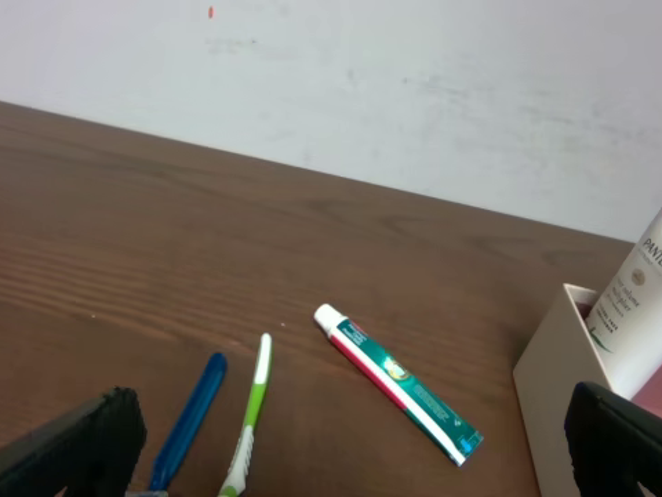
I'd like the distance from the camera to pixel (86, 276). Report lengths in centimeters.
Close to 35.7 centimeters.
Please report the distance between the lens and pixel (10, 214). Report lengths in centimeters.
Around 40.6 centimeters.
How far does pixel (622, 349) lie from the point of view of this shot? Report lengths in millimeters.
Maybe 261 millimeters.
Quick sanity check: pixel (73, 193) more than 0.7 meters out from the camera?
no
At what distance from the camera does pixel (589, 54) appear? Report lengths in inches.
I'd estimate 19.7 inches.
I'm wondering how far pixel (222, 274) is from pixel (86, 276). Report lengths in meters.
0.105 meters or so.
